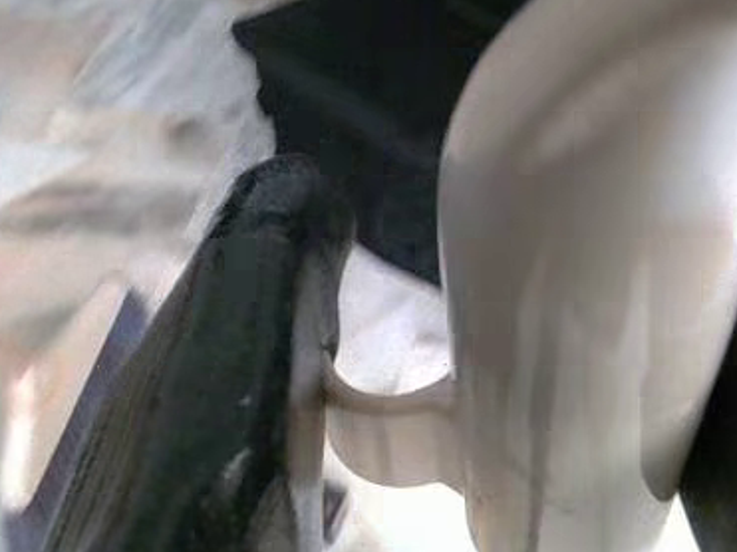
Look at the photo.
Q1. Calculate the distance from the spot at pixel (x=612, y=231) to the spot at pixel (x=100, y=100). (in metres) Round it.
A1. Roughly 1.24 metres

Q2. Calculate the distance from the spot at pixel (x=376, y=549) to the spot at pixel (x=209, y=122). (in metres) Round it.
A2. Roughly 0.67 metres

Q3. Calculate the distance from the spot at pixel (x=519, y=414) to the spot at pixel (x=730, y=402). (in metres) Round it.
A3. Roughly 0.02 metres

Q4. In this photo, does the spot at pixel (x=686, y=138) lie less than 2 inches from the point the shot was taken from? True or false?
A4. False

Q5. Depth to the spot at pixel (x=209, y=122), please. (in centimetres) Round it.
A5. Roughly 118 centimetres

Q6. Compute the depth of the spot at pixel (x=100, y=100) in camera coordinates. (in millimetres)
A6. Roughly 1217 millimetres

